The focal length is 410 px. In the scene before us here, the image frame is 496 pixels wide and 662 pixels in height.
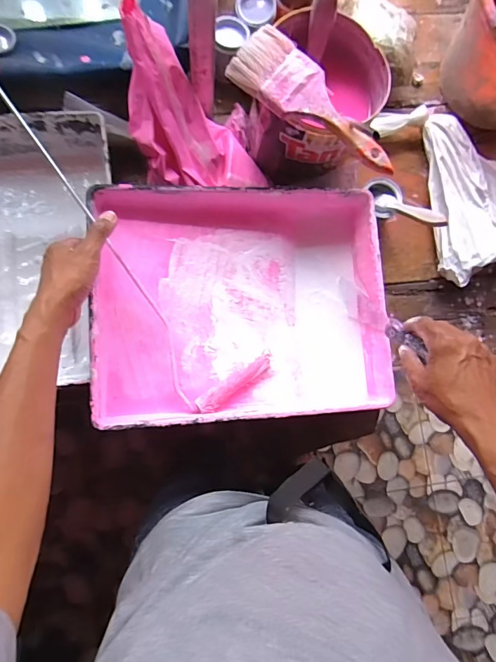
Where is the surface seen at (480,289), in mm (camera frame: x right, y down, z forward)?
(349, -63, 620)

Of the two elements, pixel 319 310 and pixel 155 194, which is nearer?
pixel 155 194

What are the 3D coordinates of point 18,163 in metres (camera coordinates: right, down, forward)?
(-0.319, -0.233, 0.575)

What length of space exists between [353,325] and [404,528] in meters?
1.05

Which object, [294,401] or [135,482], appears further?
[135,482]

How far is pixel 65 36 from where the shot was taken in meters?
0.56

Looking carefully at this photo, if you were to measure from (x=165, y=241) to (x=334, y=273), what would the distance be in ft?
0.77

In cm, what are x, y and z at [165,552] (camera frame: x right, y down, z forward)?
(-8.3, 22.3, 41.6)

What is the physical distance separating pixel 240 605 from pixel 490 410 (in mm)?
266

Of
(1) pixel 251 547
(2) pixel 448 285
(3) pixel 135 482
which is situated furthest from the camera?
(3) pixel 135 482

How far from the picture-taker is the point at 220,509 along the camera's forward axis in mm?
496

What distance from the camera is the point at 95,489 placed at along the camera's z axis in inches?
49.40

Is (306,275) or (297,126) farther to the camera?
(306,275)

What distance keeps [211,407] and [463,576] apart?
1289mm

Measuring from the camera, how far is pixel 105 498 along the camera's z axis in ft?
4.10

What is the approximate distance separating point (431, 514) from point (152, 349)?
1.22m

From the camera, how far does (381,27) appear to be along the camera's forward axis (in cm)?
57.5

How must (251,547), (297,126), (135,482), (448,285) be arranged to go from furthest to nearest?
(135,482) > (448,285) > (297,126) > (251,547)

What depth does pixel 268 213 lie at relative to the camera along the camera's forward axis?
535mm

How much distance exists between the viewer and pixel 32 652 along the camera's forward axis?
91.7cm

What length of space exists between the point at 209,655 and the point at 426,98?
29.91 inches

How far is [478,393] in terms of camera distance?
37.5cm

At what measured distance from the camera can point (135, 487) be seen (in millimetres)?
1245
